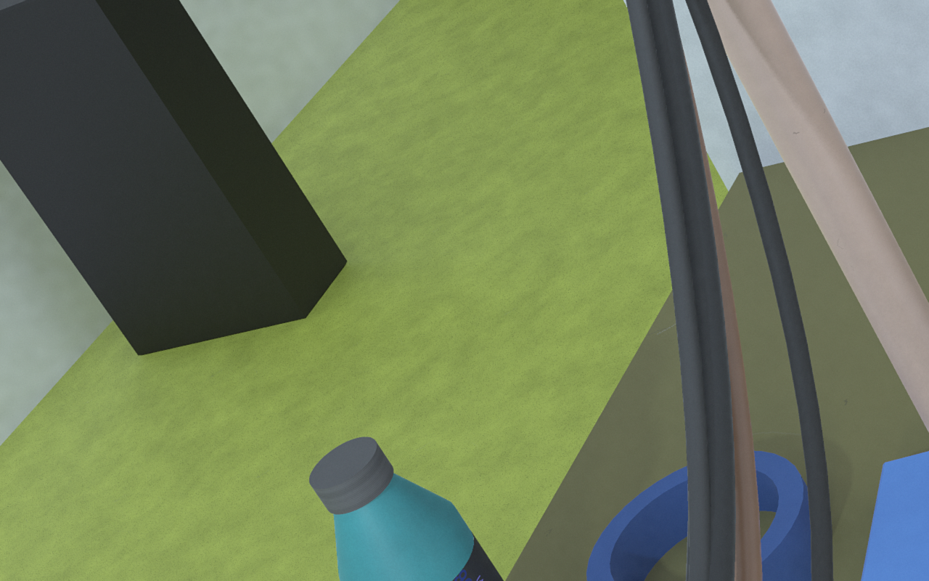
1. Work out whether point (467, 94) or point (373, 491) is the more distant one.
Point (467, 94), I'd say.
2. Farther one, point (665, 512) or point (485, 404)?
Point (485, 404) sits farther back.
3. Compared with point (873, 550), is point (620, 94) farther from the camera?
Yes
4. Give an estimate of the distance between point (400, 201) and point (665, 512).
Estimated: 2.59 metres.
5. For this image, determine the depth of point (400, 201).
Estimated at 3.52 metres.
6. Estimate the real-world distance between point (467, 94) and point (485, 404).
Close to 1.07 metres.
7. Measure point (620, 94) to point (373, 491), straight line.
About 2.61 metres apart.
